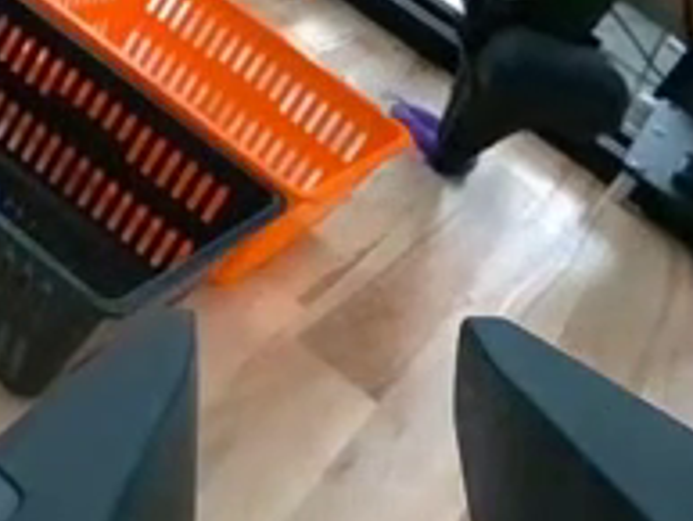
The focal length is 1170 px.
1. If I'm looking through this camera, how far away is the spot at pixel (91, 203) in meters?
Around 0.413 m.
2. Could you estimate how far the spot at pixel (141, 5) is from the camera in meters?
The spot at pixel (141, 5) sits about 0.511 m away.
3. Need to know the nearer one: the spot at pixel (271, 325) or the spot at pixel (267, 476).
The spot at pixel (267, 476) is closer to the camera.
